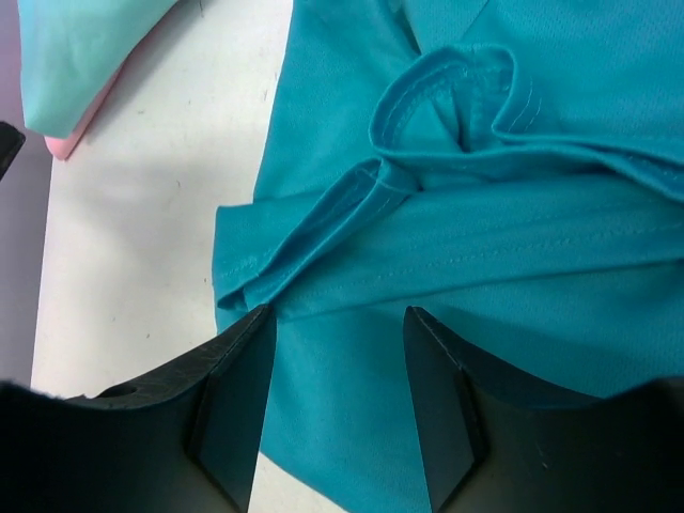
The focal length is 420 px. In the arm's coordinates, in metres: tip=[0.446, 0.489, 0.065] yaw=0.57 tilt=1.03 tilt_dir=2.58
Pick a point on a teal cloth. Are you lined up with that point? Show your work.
Teal cloth: at (77, 42)
Going straight down, the gripper lands at: (377, 301)
Error right in the image ≈ -0.209 m
Error up in the image ≈ 0.160 m
Image right, in the arm's axes = (cos(yaw), sin(yaw)) = (cos(0.57), sin(0.57)) = (0.842, 0.540)
Image up, in the arm's axes = (-sin(yaw), cos(yaw)) = (-0.540, 0.842)
Move = error right × image right + error up × image up = -0.209 × (0.842, 0.540) + 0.160 × (-0.540, 0.842) = (-0.262, 0.022) m
New position = tip + move = (0.446, 0.489) + (-0.262, 0.022) = (0.184, 0.511) m
Length of the move = √((-0.262)² + 0.022²) = 0.263 m
Lined up (within 0.02 m)? 0.263 ≥ 0.02, so no
